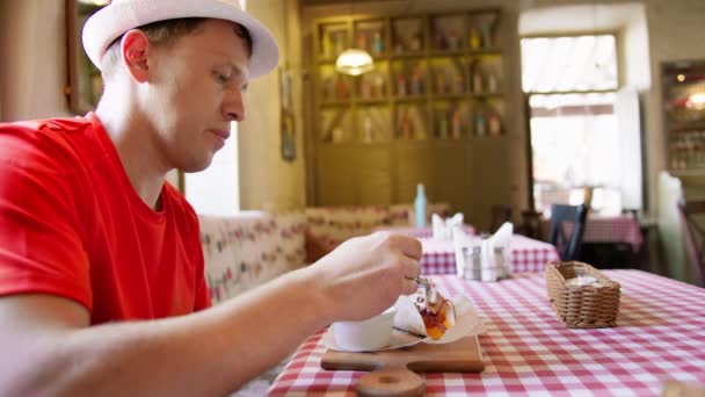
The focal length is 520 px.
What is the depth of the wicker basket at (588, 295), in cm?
101.3
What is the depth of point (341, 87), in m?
6.609
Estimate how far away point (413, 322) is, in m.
0.935
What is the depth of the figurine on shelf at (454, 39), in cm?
639.5
